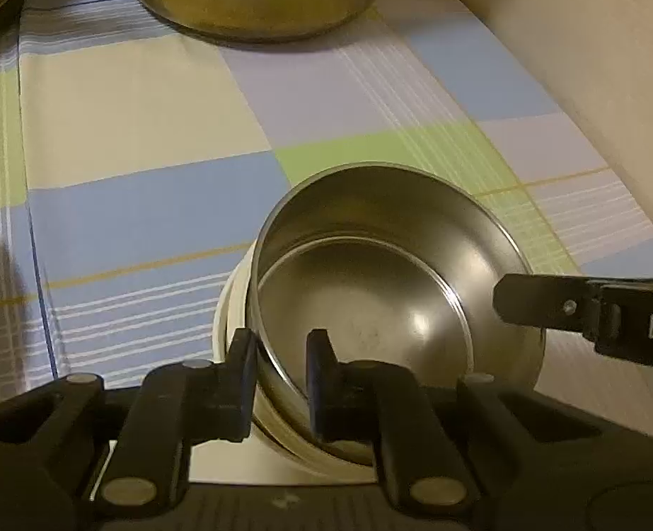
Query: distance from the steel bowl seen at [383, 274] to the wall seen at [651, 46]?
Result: Around 13.5in, point to point.
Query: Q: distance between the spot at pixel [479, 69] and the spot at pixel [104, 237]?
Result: Best guess: 14.4in.
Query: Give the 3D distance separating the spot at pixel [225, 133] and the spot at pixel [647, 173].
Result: They're about 14.4in apart.
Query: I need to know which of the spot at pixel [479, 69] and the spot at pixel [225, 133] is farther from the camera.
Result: The spot at pixel [479, 69] is the more distant one.
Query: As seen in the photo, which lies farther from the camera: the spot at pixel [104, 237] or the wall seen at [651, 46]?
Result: The wall seen at [651, 46] is the more distant one.
